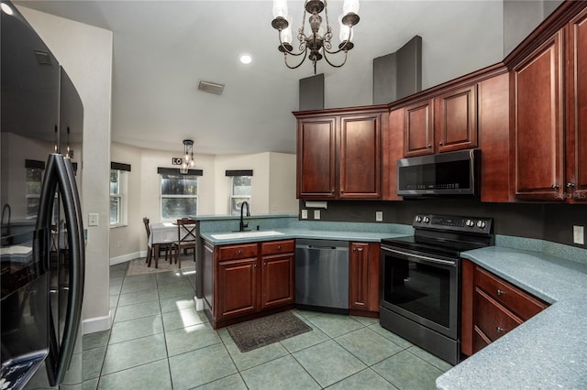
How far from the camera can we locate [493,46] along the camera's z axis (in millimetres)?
2584

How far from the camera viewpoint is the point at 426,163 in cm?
251

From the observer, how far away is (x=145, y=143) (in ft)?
17.7

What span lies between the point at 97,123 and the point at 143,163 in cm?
368

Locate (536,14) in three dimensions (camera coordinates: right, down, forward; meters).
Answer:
(1.72, -1.28, 1.85)

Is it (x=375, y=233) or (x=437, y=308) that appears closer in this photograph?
(x=437, y=308)

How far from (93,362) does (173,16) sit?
300 cm

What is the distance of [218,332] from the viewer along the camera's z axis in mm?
2514

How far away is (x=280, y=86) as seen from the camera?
3.92 meters

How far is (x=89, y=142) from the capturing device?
2.42 metres

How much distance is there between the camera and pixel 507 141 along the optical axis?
203 centimetres

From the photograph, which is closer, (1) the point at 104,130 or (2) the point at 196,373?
(2) the point at 196,373

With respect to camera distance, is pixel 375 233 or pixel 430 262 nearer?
pixel 430 262

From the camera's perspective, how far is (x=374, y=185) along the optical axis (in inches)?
118

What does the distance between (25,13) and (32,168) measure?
102 inches

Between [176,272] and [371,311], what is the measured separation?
3383 mm

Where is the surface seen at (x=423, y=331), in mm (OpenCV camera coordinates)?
(1106, 1168, 2225)

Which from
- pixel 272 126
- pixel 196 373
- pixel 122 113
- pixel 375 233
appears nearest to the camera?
pixel 196 373

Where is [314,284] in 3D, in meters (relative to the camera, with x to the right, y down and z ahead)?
(0.23, 0.99, 2.90)

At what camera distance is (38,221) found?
0.68 meters

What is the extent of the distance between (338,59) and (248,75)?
1.25 metres

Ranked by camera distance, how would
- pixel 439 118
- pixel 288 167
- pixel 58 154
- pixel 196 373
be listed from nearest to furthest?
pixel 58 154, pixel 196 373, pixel 439 118, pixel 288 167

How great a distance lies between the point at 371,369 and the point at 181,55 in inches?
144
